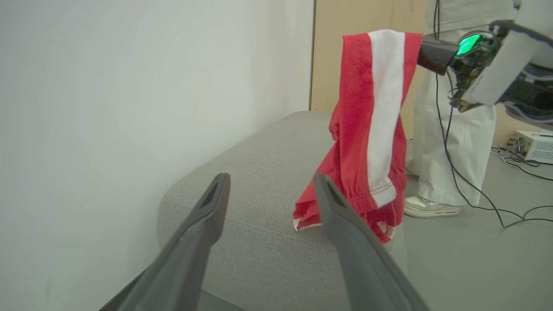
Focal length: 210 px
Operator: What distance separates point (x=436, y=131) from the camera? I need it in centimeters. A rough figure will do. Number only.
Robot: 79
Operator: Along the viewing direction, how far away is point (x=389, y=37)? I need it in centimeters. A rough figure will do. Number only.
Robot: 21
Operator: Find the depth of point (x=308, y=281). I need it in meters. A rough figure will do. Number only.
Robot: 0.34
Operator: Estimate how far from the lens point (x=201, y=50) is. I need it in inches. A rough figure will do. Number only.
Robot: 26
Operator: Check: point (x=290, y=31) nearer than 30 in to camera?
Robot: No.
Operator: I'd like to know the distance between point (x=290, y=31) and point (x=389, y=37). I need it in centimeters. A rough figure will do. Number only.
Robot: 119
